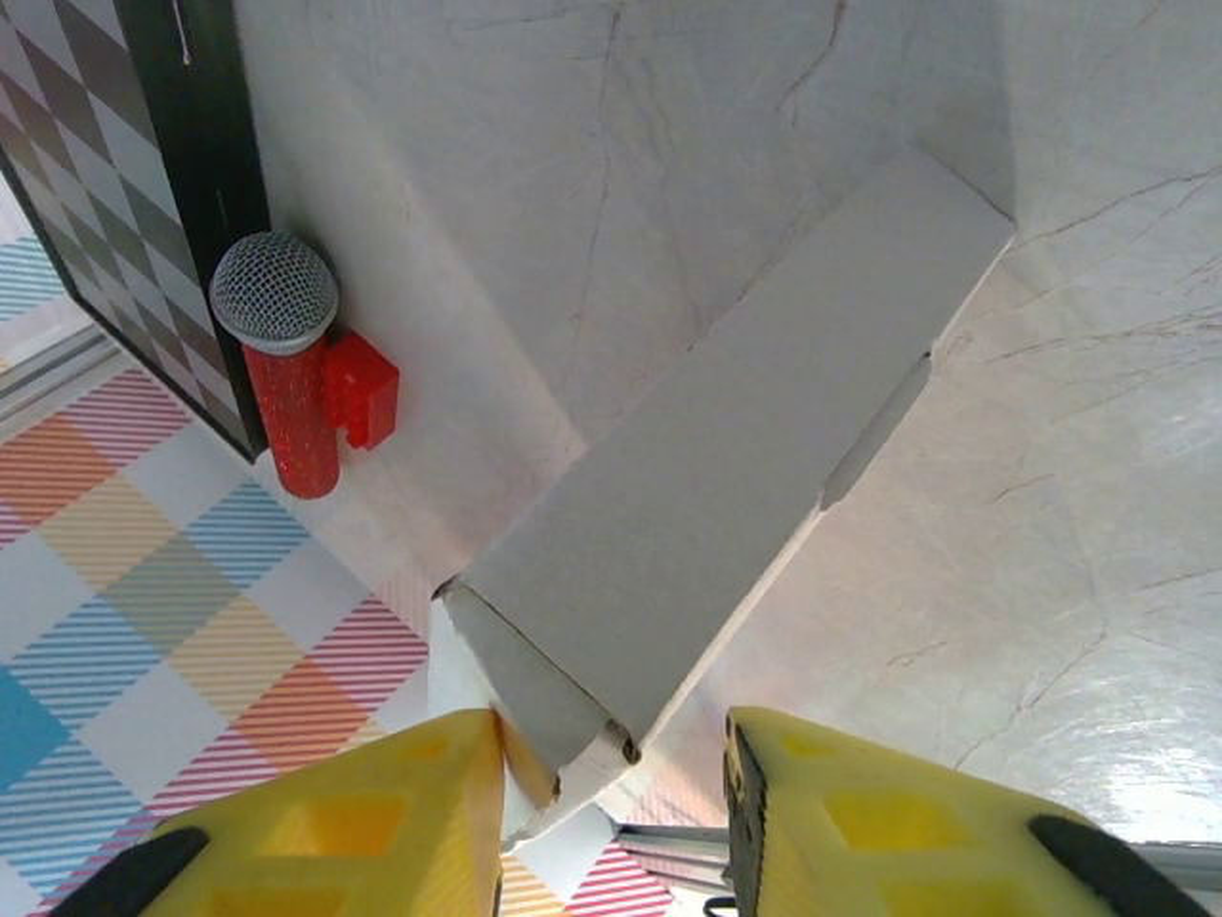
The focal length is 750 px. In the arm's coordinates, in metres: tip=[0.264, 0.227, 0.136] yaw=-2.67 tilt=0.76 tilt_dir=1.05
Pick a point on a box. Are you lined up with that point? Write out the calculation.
Box: pixel (707, 497)
Where the gripper would land if lowered straight down: (614, 744)
Gap right in the picture: about -0.008 m (measured parallel to the ground, though from here the point appears right of the landing spot)
Gap up in the picture: about 0.012 m
Picture right, in the arm's axes = (cos(yaw), sin(yaw)) = (cos(-2.67), sin(-2.67)) = (-0.891, -0.454)
Picture up, in the arm's axes = (-sin(yaw), cos(yaw)) = (0.454, -0.891)
Move = gap right * picture right + gap up * picture up = -0.008 * (-0.891, -0.454) + 0.012 * (0.454, -0.891) = (0.013, -0.007) m
Target = tip + move = (0.264, 0.227) + (0.013, -0.007) = (0.277, 0.220) m
Distance to move = sqrt(0.013^2 + (-0.007)^2) = 0.015 m
Lined up (within 0.02 m)? 0.015 < 0.02, so yes
